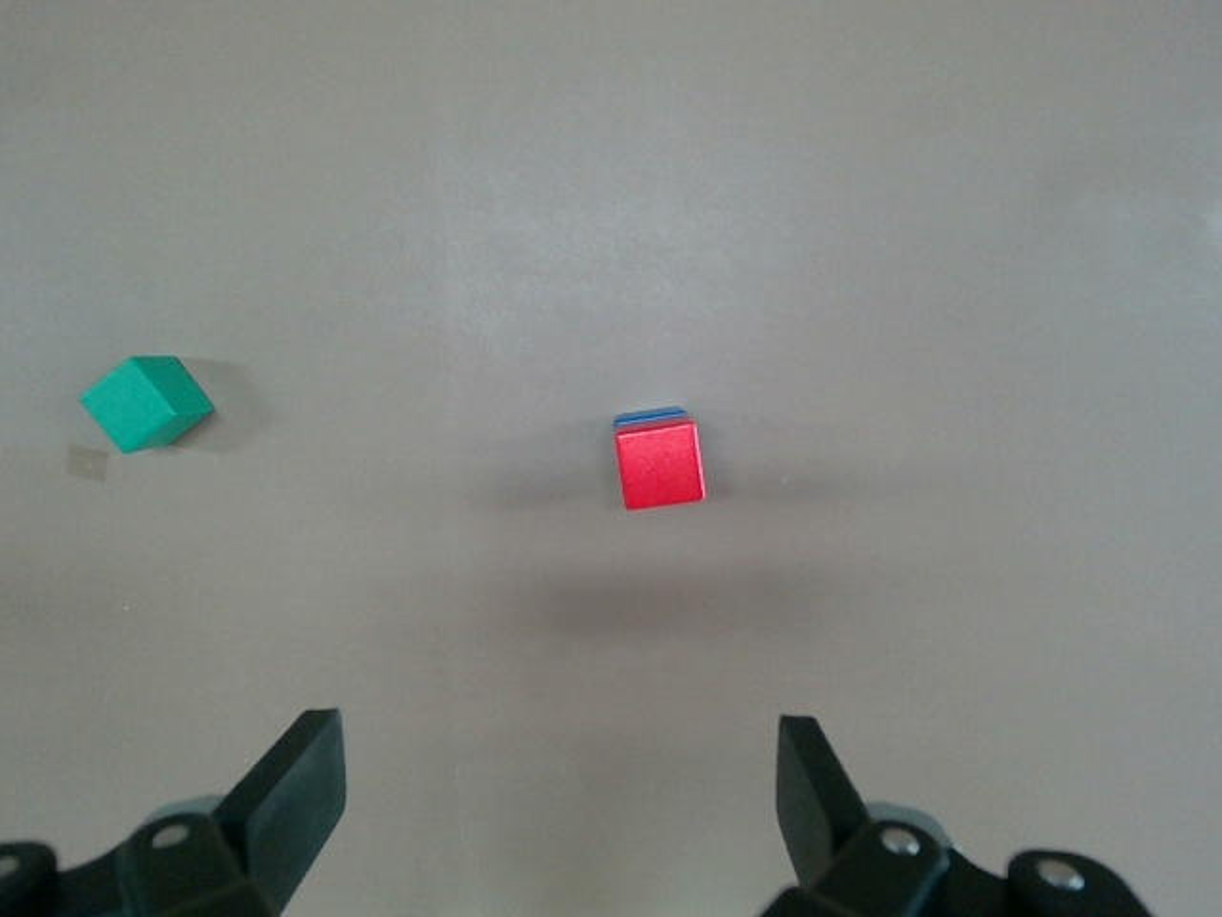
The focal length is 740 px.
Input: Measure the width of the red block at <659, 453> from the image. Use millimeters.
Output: 50 millimeters
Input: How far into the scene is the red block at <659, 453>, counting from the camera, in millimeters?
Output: 460 millimeters
